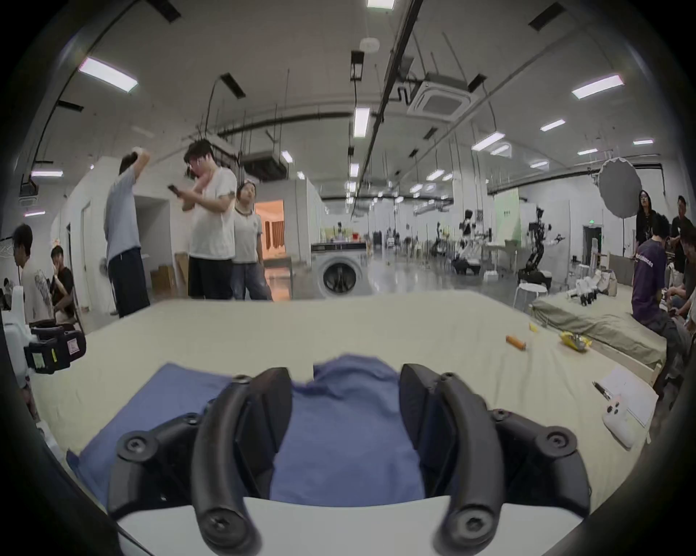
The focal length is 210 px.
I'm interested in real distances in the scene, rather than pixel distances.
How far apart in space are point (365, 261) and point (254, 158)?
5063mm

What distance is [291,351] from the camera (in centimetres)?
54.7

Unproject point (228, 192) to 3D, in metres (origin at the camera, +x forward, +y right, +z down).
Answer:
(1.275, -0.890, -0.643)

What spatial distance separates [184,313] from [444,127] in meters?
8.680

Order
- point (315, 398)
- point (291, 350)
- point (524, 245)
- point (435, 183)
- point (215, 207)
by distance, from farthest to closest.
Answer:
point (435, 183), point (524, 245), point (215, 207), point (291, 350), point (315, 398)

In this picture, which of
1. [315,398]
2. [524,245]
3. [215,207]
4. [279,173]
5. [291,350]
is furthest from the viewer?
[279,173]

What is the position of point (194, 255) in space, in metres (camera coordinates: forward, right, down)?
(1.266, -1.164, -0.173)

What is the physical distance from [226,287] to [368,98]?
17.520 feet

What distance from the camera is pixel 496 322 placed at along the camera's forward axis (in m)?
0.618

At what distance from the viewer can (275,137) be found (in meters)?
6.179

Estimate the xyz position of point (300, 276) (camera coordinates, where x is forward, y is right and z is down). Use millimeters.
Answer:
(5171, -1221, -48)

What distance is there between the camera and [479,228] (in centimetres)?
599.6

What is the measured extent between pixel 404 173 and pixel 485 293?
652.9 centimetres

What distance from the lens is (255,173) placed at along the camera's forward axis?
539.1 cm

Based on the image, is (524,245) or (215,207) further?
(524,245)

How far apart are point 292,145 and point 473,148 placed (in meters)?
6.370

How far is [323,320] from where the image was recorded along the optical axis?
77.1 cm

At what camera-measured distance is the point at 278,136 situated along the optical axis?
6.144 metres

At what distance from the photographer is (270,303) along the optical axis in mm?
1009

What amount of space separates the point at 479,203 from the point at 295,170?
23.553 feet

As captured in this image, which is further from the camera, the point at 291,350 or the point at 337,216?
the point at 337,216

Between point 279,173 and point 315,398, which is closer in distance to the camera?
point 315,398

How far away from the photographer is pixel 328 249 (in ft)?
6.722
